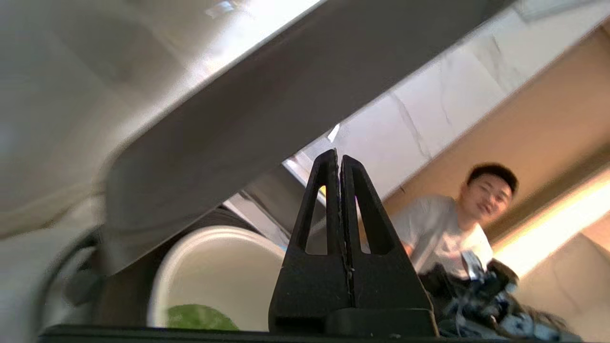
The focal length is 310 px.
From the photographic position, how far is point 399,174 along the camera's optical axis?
4.471 ft

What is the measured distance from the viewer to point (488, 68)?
1214 millimetres

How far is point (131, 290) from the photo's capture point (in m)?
0.241

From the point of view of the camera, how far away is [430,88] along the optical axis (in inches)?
49.54

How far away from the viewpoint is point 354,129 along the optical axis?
1333mm

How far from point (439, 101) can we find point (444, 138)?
158mm

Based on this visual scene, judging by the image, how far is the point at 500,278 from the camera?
576 mm

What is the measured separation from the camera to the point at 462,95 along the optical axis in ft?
4.106

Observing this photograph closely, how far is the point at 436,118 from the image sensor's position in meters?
1.288

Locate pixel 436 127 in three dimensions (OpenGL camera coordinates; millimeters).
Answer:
(548, 205, -1297)

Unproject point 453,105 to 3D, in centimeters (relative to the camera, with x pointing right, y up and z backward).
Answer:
(60.4, 29.3, -126.6)

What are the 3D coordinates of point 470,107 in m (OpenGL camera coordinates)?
(0.672, 0.283, -1.261)

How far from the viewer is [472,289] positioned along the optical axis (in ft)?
1.912
